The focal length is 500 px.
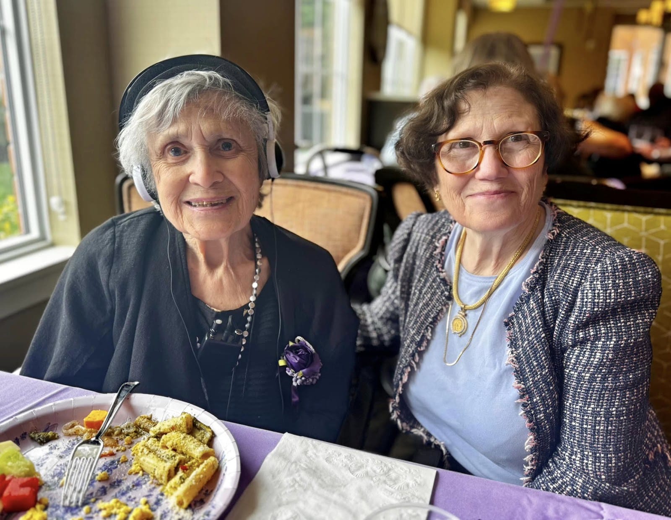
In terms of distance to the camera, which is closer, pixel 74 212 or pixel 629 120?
pixel 74 212

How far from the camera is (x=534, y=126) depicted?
821 mm

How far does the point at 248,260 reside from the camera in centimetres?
82

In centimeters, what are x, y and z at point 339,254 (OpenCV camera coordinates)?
(1, -1, 103)

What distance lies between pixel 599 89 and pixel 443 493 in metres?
9.11

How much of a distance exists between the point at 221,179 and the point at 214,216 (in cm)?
6

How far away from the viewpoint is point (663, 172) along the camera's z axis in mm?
3857

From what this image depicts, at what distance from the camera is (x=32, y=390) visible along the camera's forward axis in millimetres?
839

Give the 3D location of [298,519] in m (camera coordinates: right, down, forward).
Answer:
(-0.05, 0.33, 0.64)

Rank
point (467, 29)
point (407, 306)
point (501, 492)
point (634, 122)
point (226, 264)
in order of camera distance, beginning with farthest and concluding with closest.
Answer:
point (467, 29)
point (634, 122)
point (407, 306)
point (226, 264)
point (501, 492)

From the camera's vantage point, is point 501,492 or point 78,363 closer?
point 501,492

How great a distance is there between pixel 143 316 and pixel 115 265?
10 cm

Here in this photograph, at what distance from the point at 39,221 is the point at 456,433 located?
875 millimetres

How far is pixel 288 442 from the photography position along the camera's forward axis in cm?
75

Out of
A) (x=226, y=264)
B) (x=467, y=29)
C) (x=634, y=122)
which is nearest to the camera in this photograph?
(x=226, y=264)

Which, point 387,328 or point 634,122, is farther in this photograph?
point 634,122

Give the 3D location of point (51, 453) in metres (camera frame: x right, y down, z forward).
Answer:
(-0.40, 0.28, 0.71)

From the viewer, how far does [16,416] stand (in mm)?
753

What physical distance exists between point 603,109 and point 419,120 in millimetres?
6316

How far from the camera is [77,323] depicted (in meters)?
0.83

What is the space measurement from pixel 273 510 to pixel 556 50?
11.7 metres

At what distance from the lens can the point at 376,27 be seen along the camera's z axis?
502 centimetres

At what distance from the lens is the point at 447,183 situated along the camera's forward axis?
0.87 meters
